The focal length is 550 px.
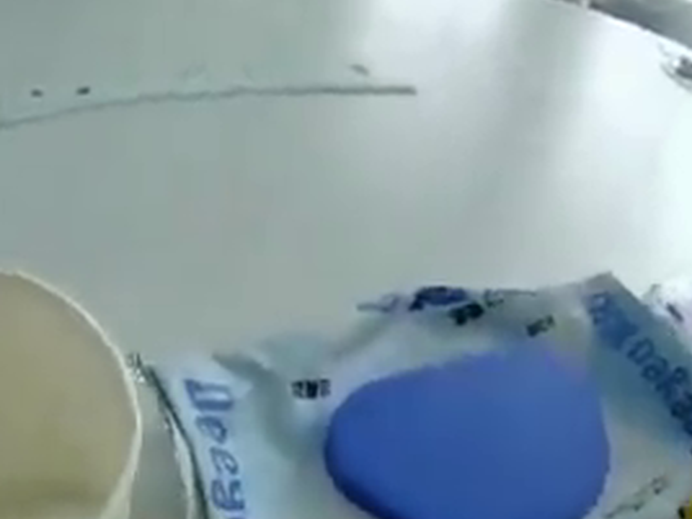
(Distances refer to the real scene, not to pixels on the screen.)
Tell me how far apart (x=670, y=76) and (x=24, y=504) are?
1050mm

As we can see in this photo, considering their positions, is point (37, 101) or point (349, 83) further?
point (349, 83)

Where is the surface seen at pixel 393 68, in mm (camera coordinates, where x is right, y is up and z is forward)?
(42, 158, 431)

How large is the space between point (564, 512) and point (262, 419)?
0.331ft

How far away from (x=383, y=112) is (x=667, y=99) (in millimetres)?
542

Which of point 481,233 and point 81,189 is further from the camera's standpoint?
point 481,233

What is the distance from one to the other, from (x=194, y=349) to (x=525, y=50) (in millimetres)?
566

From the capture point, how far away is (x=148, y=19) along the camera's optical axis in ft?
1.468

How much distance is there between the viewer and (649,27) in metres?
1.979

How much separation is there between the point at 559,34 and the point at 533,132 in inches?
18.03

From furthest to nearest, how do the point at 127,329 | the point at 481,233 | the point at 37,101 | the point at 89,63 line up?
the point at 89,63
the point at 37,101
the point at 481,233
the point at 127,329

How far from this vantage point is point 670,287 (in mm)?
276

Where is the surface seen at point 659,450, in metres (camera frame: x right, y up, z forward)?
(0.125, -0.067, 0.180)

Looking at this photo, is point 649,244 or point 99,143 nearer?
point 99,143

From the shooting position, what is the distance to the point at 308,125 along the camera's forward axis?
1.064ft

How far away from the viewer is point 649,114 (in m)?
0.554

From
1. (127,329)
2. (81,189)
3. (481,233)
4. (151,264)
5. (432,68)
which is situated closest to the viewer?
(127,329)

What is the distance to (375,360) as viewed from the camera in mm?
185

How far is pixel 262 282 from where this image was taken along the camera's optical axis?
215 mm

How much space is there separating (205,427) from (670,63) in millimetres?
1175

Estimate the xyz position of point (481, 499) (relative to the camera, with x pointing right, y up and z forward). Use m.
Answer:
(0.042, -0.070, 0.149)

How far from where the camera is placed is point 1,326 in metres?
0.090

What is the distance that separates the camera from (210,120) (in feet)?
1.018
